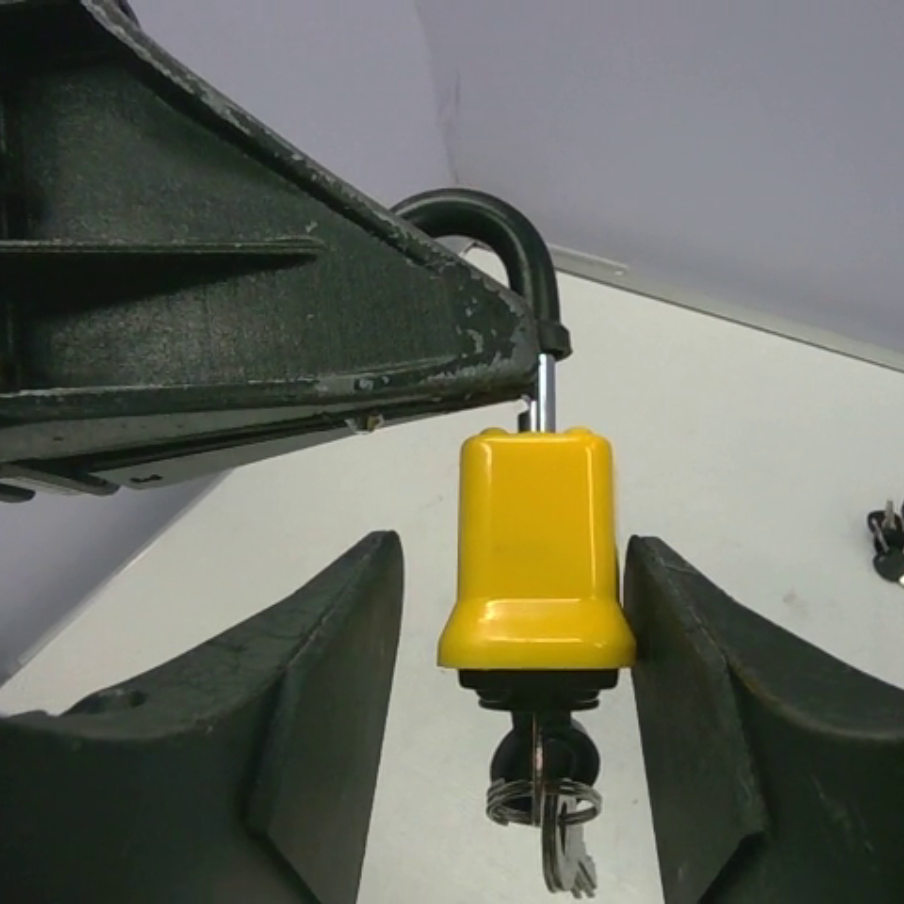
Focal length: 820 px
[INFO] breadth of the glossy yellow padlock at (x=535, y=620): 2.1 centimeters
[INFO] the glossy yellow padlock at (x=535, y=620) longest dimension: 3.3 centimeters
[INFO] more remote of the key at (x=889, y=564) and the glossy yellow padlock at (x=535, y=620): the key
